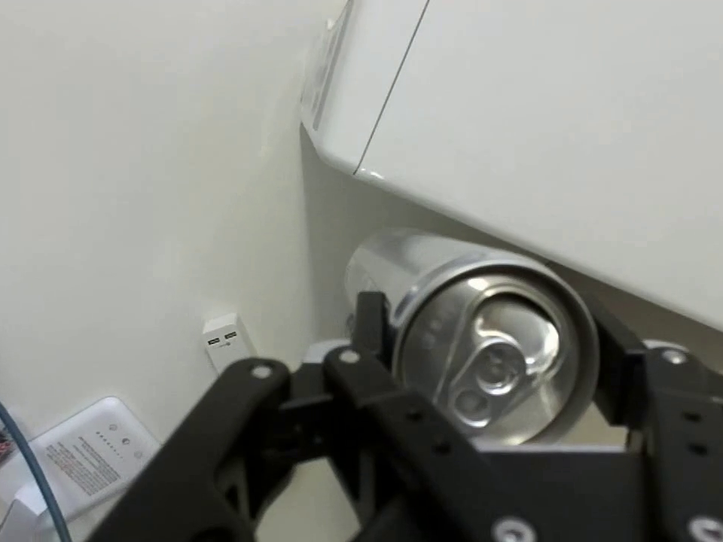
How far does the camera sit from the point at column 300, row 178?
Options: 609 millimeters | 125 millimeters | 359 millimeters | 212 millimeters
609 millimeters

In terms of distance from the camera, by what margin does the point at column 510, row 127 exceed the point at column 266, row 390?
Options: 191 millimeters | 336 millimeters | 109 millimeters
191 millimeters

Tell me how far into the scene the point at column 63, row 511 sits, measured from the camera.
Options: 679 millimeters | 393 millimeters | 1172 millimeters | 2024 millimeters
679 millimeters

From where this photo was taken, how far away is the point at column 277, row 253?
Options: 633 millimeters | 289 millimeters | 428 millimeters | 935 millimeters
633 millimeters

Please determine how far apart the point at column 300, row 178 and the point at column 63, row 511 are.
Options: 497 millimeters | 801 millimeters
497 millimeters

